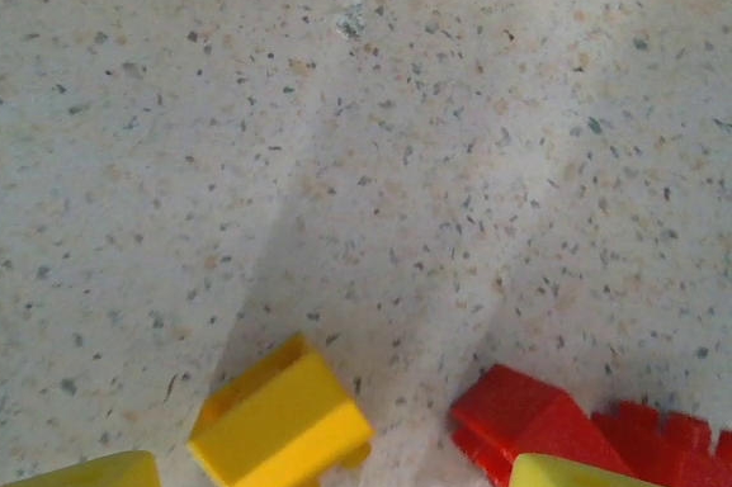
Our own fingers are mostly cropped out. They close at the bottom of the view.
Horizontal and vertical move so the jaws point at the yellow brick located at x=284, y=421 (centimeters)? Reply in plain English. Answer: Needs 1.0 cm left and 0.6 cm up to point at the yellow brick located at x=284, y=421.
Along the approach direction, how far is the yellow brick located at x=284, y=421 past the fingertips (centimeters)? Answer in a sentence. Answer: It's 0.9 cm.
